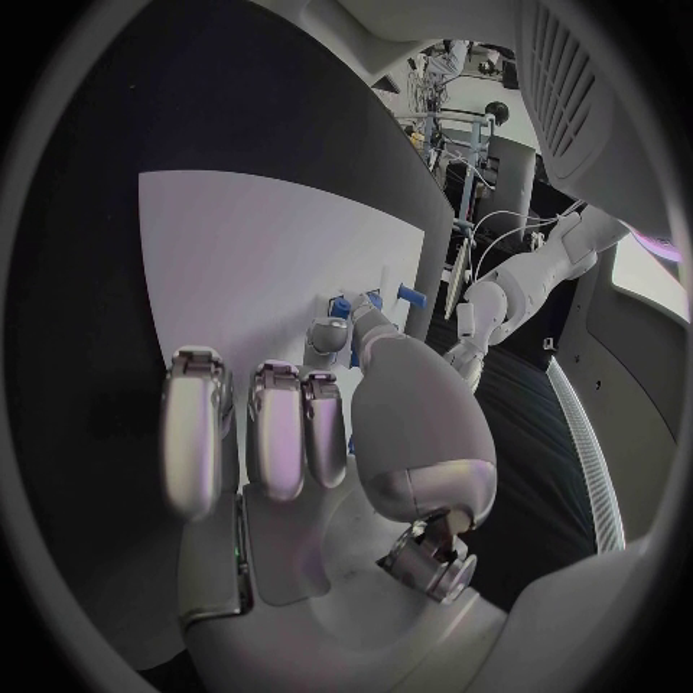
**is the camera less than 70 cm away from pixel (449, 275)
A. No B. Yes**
A

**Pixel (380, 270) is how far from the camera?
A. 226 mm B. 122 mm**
A

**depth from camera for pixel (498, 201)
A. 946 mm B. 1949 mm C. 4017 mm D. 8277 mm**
A

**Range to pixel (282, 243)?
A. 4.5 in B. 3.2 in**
A

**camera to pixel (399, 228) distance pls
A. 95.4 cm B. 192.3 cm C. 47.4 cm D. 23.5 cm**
D

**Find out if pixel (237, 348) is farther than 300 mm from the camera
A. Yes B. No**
B

